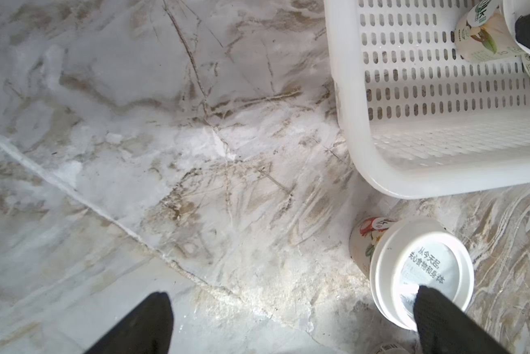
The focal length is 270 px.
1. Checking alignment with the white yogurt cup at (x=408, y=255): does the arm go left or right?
right
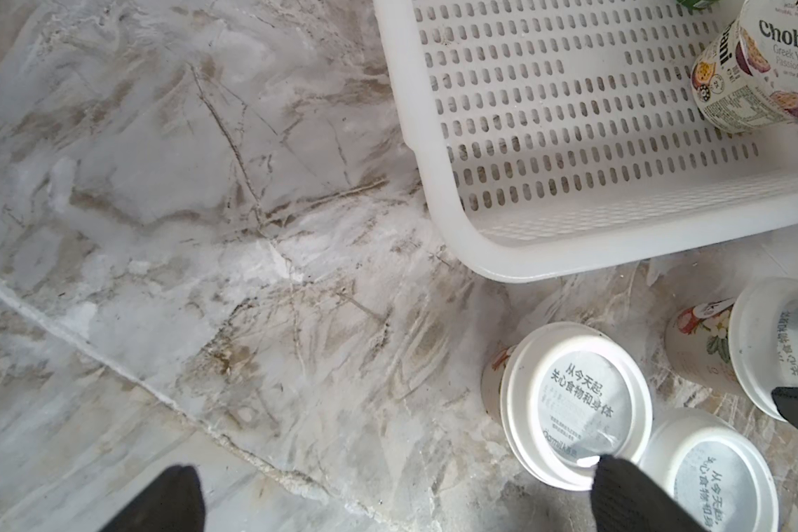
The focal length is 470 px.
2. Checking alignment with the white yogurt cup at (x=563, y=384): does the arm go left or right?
right
